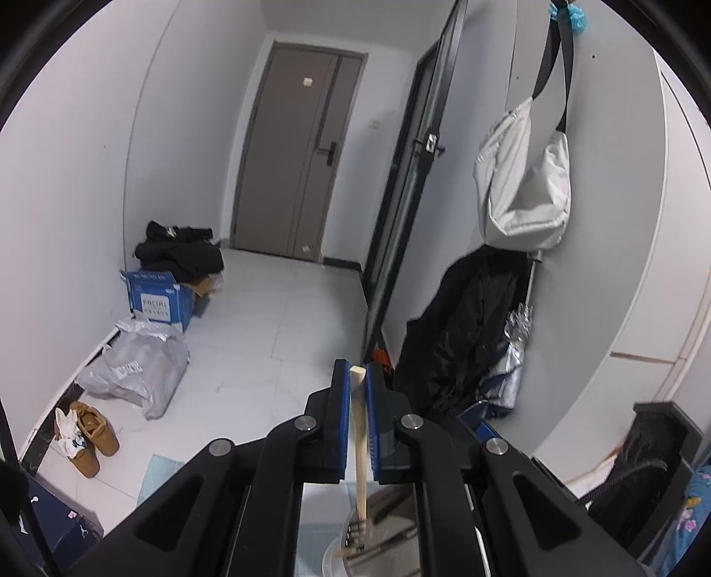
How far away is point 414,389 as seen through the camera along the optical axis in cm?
56.1

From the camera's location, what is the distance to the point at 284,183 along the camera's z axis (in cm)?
213.7

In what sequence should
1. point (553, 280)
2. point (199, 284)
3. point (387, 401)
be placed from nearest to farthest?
point (387, 401), point (553, 280), point (199, 284)

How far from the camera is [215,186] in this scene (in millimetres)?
1815

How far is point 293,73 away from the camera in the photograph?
5.494 ft

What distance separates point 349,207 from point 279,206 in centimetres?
60.8

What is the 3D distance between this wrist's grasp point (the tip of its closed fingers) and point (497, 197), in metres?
0.397

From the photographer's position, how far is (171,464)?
0.254 metres

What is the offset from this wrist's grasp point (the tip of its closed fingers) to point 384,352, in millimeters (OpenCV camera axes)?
(141, 192, 1111)

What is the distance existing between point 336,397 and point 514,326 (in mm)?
455

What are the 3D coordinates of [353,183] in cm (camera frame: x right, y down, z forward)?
(0.4, -100.9, 217.4)

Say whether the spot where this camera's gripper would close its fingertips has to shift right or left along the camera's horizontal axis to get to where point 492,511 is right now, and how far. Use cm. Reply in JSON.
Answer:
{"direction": "right", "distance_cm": 3.4}

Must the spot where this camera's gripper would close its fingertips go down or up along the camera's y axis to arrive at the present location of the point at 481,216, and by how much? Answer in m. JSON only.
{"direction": "up", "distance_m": 0.177}

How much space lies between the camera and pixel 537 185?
0.370m

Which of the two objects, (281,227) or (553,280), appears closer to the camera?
(553,280)

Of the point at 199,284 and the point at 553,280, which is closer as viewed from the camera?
the point at 553,280

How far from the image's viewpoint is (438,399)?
505mm

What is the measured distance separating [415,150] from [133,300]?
1.319 meters

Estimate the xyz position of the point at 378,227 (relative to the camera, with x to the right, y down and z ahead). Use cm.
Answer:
(19.5, -59.3, 209.2)

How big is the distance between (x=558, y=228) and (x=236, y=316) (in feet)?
4.645

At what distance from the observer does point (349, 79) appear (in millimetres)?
1739

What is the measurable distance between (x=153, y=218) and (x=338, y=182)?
153.4cm

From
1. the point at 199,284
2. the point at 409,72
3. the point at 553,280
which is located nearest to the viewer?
the point at 553,280

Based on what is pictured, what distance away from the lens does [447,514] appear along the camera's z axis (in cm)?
4.5

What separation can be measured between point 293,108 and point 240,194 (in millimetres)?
886

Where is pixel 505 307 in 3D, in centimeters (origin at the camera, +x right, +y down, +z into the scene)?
(27.5, 0.8, 44.3)

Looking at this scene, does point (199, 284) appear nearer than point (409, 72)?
Yes
